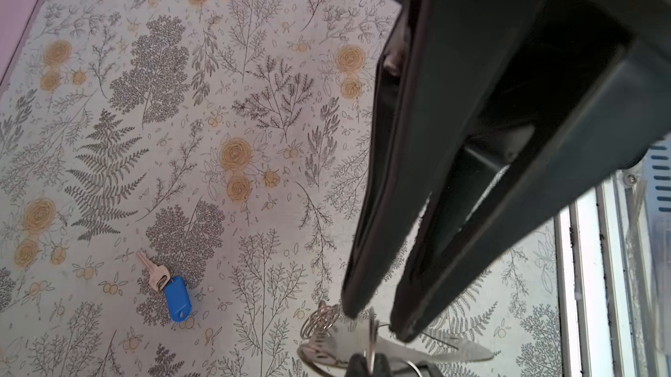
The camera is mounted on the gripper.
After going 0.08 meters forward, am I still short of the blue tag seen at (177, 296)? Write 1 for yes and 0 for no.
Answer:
1
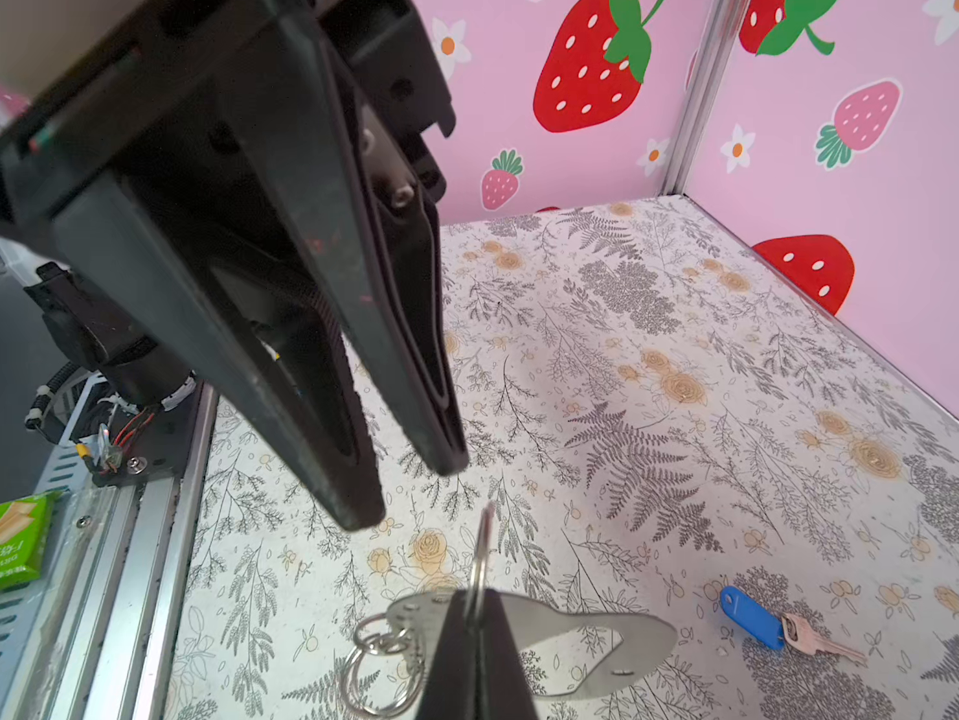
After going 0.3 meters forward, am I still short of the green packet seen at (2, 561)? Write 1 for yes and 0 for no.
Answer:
0
